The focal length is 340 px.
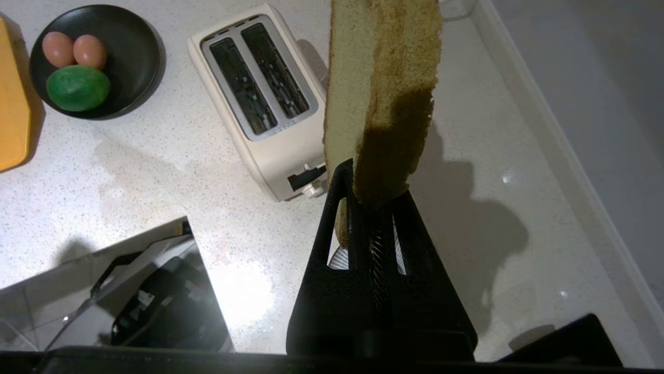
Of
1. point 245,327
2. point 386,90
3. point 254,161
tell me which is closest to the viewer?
point 386,90

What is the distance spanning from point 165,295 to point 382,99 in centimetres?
122.9

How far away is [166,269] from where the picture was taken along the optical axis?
110.3cm

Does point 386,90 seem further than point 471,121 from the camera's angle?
No

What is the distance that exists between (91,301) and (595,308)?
131.0cm

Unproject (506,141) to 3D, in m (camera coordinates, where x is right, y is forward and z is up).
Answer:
(0.298, 0.572, 0.083)

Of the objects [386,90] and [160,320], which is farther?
[160,320]

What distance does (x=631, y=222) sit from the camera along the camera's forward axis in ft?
1.589

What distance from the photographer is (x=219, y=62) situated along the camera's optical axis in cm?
40.3

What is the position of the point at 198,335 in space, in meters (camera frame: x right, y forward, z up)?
(-0.438, 1.077, -0.474)

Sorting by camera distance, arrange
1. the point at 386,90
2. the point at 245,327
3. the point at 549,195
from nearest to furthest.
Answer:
the point at 386,90 < the point at 245,327 < the point at 549,195

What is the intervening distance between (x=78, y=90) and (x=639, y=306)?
2.999ft

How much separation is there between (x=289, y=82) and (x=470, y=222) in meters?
0.362

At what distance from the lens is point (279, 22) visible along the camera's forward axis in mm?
413

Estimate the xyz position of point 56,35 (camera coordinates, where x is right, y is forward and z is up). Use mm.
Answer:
(-437, 521, 243)

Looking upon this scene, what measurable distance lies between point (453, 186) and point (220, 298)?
1.355ft

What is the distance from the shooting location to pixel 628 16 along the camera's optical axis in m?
0.385

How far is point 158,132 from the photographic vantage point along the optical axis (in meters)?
0.548

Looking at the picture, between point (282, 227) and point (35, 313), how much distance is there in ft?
4.420

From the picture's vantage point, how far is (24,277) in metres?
0.500

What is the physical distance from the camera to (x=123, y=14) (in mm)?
567

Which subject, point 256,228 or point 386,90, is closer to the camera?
point 386,90

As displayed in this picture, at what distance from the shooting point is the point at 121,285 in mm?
1088
